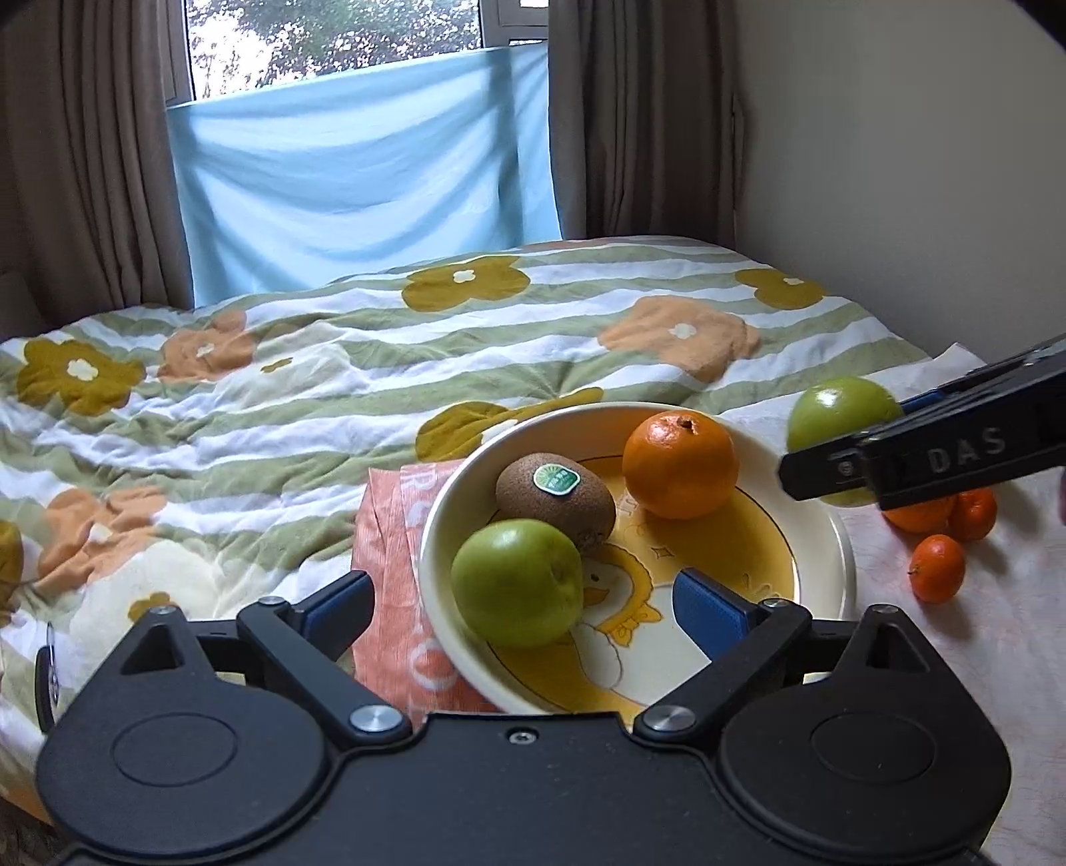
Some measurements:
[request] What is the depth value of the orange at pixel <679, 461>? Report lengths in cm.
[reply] about 22.8 cm
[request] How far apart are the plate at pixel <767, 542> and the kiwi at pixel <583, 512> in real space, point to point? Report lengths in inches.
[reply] about 4.0 in
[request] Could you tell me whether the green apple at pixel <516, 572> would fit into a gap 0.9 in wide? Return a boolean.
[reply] false
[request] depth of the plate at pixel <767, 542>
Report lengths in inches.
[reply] about 9.2 in
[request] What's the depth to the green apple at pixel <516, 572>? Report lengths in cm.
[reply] about 18.1 cm
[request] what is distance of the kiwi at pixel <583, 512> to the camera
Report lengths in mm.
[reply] about 223 mm
